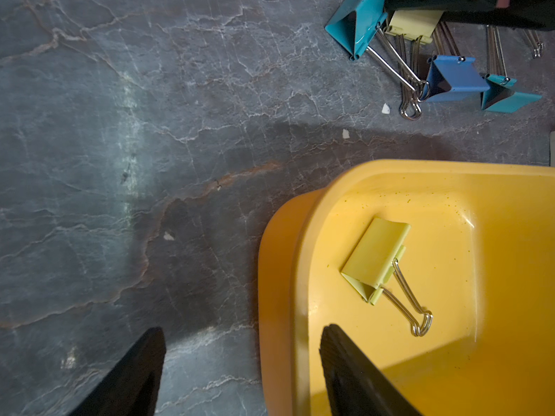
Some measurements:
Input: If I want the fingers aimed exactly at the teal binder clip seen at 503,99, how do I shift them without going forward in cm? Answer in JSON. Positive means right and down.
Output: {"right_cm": 25.3, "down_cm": -6.8}
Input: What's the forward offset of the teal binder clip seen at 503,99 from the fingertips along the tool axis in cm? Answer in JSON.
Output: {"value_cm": 18.5}
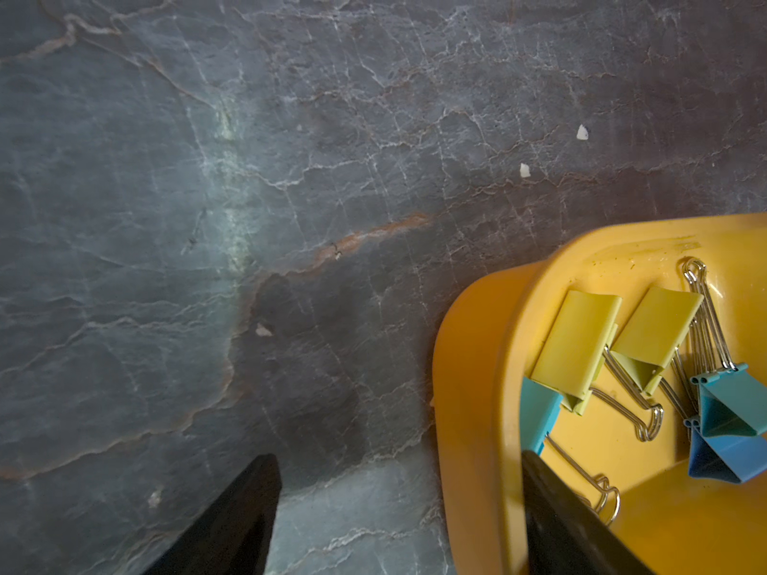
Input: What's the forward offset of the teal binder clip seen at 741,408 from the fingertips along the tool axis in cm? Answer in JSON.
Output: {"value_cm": 6.6}
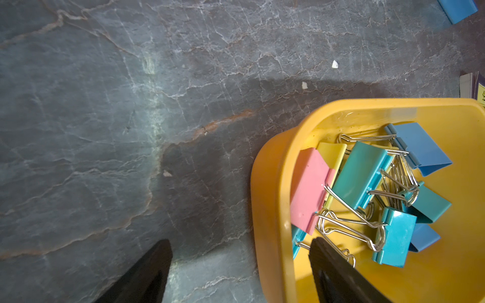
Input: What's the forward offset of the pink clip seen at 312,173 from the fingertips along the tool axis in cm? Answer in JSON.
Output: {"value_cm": 4.3}
